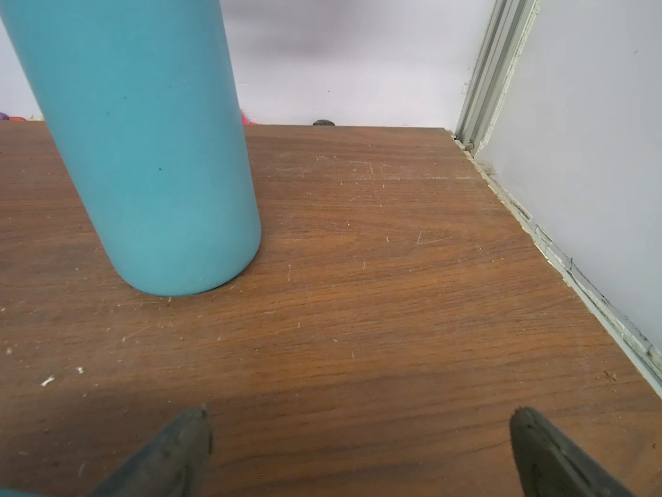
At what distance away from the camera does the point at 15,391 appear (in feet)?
0.585

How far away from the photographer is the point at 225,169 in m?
0.183

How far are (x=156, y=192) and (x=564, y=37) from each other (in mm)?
424

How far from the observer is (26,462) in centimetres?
15.7

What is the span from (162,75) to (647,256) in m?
0.383

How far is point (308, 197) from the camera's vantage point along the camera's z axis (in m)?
0.306

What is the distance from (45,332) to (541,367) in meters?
0.308

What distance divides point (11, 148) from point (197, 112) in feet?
0.980

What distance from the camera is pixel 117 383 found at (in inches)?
7.20

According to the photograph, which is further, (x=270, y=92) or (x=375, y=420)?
(x=270, y=92)

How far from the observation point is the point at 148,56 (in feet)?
0.429

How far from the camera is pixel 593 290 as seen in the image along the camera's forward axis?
0.323m

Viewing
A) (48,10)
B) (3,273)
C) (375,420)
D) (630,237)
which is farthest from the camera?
(630,237)

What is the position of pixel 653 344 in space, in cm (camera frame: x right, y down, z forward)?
(29.8, 8.3, 27.1)

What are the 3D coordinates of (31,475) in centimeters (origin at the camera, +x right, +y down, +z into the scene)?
(-13.3, 9.5, 15.4)

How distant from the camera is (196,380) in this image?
0.185 m

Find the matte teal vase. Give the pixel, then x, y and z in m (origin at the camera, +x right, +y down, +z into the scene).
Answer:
(145,144), at (-0.081, -0.043, 0.148)

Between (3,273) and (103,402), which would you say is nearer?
(103,402)
